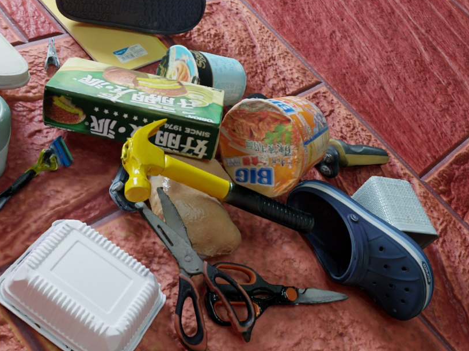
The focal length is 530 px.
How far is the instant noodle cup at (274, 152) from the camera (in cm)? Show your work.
Edges: (219, 146), (328, 146)
Physical size parallel to the image plane ~ 16.7 cm
Size in the image = 328 - 219 = 109 px
Depth = focal length * physical size / size in the image = 530 * 16.7 / 109 = 81.2 cm
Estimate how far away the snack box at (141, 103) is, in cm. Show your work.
Edges: (44, 87), (219, 126)
Physical size parallel to the image plane ~ 25.3 cm
Size in the image = sqrt((219 - 44)**2 + (126 - 87)**2) = 179 px
Depth = focal length * physical size / size in the image = 530 * 25.3 / 179 = 74.9 cm
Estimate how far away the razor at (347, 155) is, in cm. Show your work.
Edges: (326, 150), (387, 162)
Physical size parallel to the image plane ~ 10.8 cm
Size in the image = sqrt((387 - 326)**2 + (162 - 150)**2) = 62 px
Depth = focal length * physical size / size in the image = 530 * 10.8 / 62 = 92.3 cm
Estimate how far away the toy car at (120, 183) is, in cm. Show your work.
Edges: (120, 163), (135, 212)
Physical size parallel to the image plane ~ 7.1 cm
Size in the image = sqrt((135 - 120)**2 + (212 - 163)**2) = 51 px
Depth = focal length * physical size / size in the image = 530 * 7.1 / 51 = 73.8 cm
